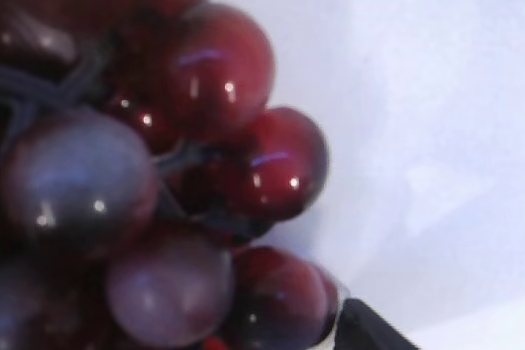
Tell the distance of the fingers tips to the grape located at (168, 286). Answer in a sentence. From the end effector fingertips to the grape located at (168, 286) it is 64 millimeters.
